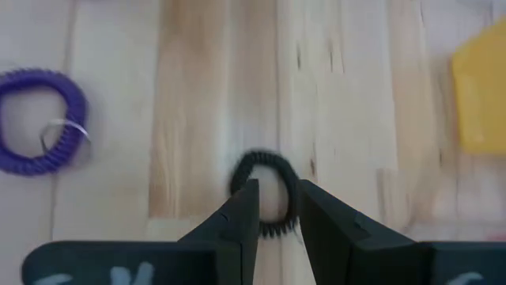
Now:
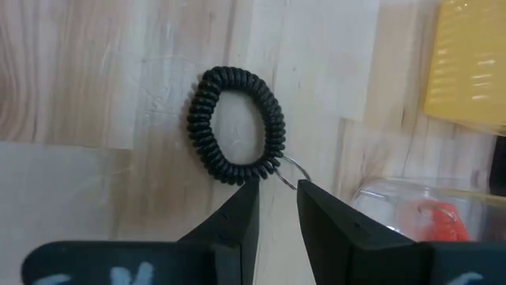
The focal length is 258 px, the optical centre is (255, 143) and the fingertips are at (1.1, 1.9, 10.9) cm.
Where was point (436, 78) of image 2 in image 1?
[466, 119]
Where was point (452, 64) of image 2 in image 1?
[477, 105]
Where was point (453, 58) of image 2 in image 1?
[477, 100]
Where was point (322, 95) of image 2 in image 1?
[356, 156]
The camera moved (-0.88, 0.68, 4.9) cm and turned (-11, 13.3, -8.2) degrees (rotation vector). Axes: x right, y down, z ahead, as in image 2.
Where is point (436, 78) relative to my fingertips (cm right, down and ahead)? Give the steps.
Match in image 1: (466, 119)
Lens distortion: small
Corrected for the turn = (466, 119) rotated by (11, -13.3, 8.2) degrees = (389, 98)
Disparity in x = 389 − 436 = -47 px
Pixels from centre = 389 − 255 = 134 px
Depth = (focal length × move right − pixels from centre × move ahead) / disparity = (258 × (-0.88) − 134 × 4.9) / (-47) = (-227.04 − 656.6) / (-47) = -883.64 / (-47) = 18.8 cm
Right of the camera ≈ 13.4 cm
Down from the camera ≈ -4.8 cm
From the fingertips = (right, down, depth) − fingertips = (13.4, -4.8, 18.8) − (1.1, 1.9, 10.9) = (12.3, -6.7, 7.9) cm
Between the fingers? no
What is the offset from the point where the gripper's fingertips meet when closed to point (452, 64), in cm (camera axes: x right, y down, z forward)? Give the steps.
Match in image 1: (477, 105)
Lens distortion: small
Corrected for the turn = (477, 105) rotated by (11, -13.3, 8.2) degrees = (400, 87)
Disparity in x = 400 − 452 = -52 px
Pixels from centre = 400 − 255 = 145 px
Depth = (focal length × move right − pixels from centre × move ahead) / disparity = (258 × (-0.88) − 145 × 4.9) / (-52) = (-227.04 − 710.5) / (-52) = -937.54 / (-52) = 18.0 cm
Right of the camera ≈ 14.0 cm
Down from the camera ≈ -5.6 cm
From the fingertips = (right, down, depth) − fingertips = (14.0, -5.6, 18.0) − (1.1, 1.9, 10.9) = (12.9, -7.5, 7.1) cm
Between the fingers? no
